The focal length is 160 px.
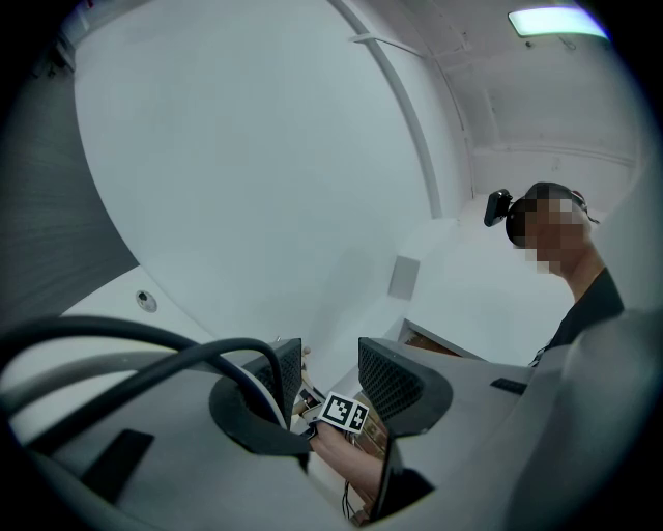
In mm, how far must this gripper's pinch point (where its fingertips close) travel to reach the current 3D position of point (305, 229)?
467

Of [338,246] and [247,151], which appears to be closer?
[247,151]

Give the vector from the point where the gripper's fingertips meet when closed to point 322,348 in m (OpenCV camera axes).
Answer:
(-0.046, 0.362, 0.584)

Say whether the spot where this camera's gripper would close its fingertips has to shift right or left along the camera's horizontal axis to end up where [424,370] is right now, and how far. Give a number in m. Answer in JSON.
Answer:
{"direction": "right", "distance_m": 0.029}

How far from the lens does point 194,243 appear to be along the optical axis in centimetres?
36.7

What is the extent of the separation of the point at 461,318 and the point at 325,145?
936mm

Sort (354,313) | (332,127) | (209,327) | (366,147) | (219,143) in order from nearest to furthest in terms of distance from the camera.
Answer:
(219,143)
(209,327)
(332,127)
(366,147)
(354,313)

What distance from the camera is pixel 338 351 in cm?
69.2

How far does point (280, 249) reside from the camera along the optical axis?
0.505 m

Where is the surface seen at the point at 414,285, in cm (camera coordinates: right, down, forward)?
(41.9, 11.6, 72.1)

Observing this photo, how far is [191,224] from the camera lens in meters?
0.352

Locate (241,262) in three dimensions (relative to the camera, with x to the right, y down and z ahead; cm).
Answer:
(-27.7, 0.2, 45.1)

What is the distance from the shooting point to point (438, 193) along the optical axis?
84.8 centimetres

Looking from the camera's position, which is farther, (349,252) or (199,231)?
(349,252)

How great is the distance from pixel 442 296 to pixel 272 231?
86.0 cm

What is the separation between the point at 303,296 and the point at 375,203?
20.09 inches

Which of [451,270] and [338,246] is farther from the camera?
[451,270]

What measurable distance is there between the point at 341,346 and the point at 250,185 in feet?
2.510

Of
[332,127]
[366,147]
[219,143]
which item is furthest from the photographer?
[366,147]

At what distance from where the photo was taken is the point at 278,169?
443 mm

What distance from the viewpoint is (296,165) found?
1.537 ft

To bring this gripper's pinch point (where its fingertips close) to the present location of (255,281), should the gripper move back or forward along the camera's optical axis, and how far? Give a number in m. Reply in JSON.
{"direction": "forward", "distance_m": 0.374}

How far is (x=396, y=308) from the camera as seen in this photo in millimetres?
749

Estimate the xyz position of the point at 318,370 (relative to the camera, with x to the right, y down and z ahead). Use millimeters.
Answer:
(-57, 506, 643)

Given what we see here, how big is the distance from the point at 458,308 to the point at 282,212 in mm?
882

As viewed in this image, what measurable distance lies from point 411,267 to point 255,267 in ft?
2.312

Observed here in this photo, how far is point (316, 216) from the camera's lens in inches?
21.49
